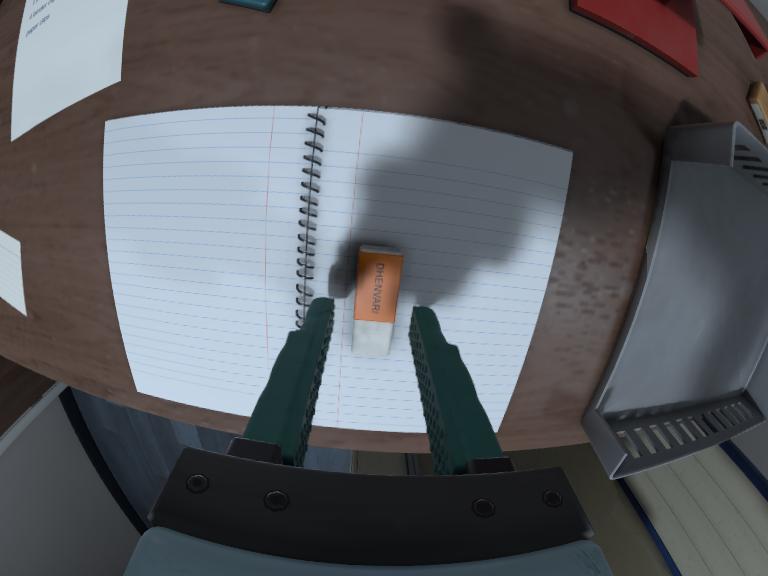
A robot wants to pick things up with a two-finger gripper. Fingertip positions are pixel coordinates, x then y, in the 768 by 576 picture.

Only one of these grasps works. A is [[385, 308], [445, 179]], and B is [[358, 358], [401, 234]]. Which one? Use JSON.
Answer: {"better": "B", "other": "finger_hits_object"}

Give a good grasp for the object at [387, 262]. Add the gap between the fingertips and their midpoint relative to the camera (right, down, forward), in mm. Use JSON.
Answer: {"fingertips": [[334, 296], [415, 303]], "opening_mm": 45, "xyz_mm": [-5, 7, 186]}

